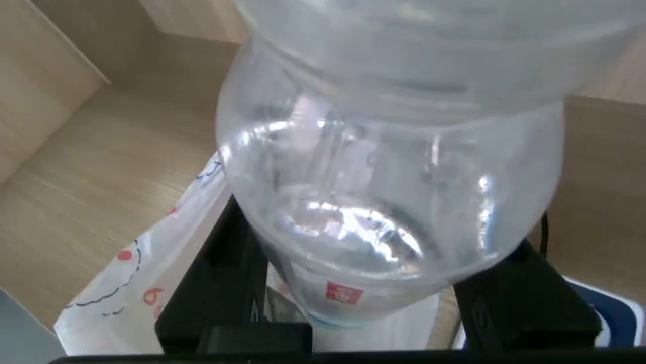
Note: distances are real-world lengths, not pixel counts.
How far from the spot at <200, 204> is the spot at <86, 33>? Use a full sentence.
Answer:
The distance from the spot at <86, 33> to the spot at <200, 204> is 44.1 centimetres.
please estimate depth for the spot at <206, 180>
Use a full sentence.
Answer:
Relative to the camera, the spot at <206, 180> sits at a depth of 30.6 centimetres.
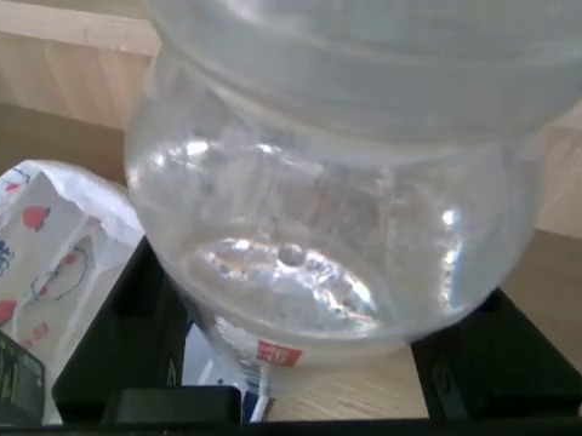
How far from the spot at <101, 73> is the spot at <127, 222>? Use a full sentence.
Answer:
The distance from the spot at <127, 222> to the spot at <101, 73> is 24.7 centimetres.
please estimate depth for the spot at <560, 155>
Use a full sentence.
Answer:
Relative to the camera, the spot at <560, 155> sits at a depth of 41.5 centimetres.
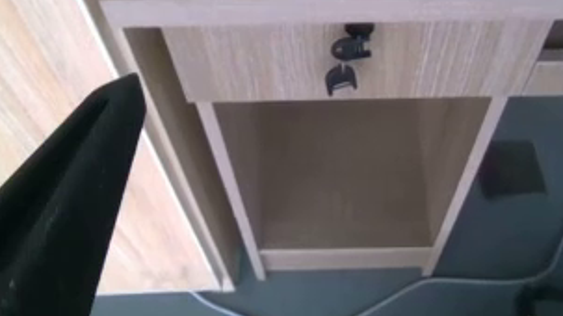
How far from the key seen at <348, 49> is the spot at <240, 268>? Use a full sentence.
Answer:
The distance from the spot at <240, 268> to the key seen at <348, 49> is 69.1 centimetres.
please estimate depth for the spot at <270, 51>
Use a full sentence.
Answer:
Relative to the camera, the spot at <270, 51> sits at a depth of 47.3 centimetres.
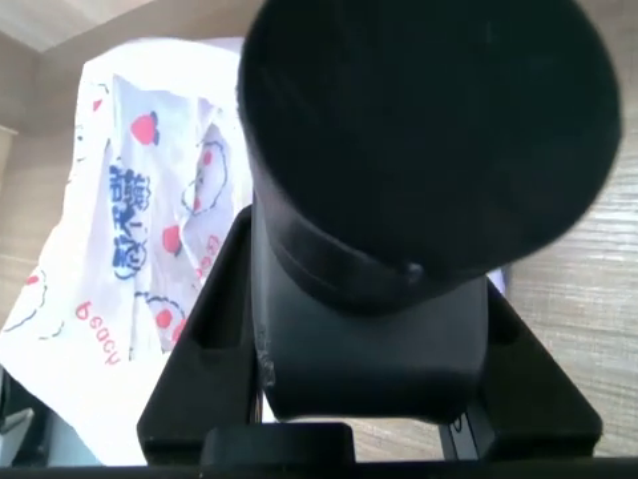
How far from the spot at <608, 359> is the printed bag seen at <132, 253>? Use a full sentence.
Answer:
The distance from the printed bag seen at <132, 253> to the spot at <608, 359> is 36.2 centimetres.
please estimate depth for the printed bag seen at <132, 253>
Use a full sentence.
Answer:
Relative to the camera, the printed bag seen at <132, 253> sits at a depth of 39.3 centimetres.
